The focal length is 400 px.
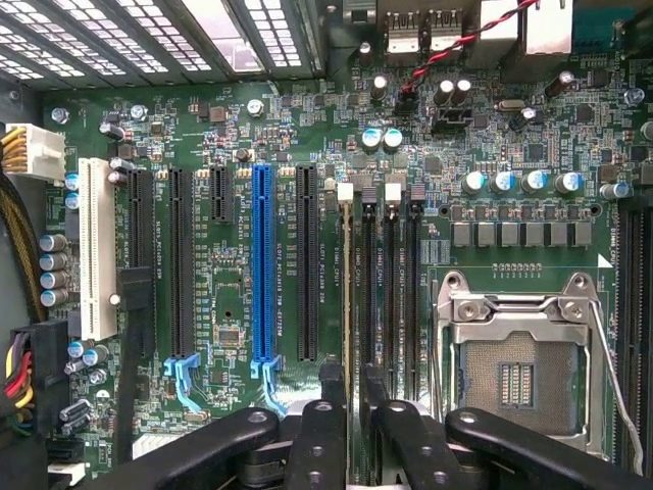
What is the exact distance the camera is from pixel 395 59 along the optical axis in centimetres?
17.6

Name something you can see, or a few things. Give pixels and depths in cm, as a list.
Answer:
- green motherboard [223,134]: 19.4 cm

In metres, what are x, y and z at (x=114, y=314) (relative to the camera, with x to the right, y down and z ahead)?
(-0.103, 0.032, 0.196)

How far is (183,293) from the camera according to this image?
0.628 ft

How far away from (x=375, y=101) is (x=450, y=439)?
0.147 m

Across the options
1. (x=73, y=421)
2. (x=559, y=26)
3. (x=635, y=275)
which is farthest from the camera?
(x=73, y=421)

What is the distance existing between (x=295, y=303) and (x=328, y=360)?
0.102 ft

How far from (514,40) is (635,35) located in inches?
2.38

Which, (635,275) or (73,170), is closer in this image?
(635,275)

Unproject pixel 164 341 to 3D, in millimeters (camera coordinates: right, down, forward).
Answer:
(-80, 46, 200)

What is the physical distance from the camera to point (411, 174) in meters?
0.186

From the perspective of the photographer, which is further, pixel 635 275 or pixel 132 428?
pixel 132 428

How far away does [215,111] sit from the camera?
0.192m

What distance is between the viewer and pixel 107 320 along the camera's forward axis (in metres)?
0.192

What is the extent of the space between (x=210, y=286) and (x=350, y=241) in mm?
72

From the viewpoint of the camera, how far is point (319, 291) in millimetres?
191

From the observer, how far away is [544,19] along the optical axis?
0.151 metres

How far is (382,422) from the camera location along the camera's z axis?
10.0 centimetres
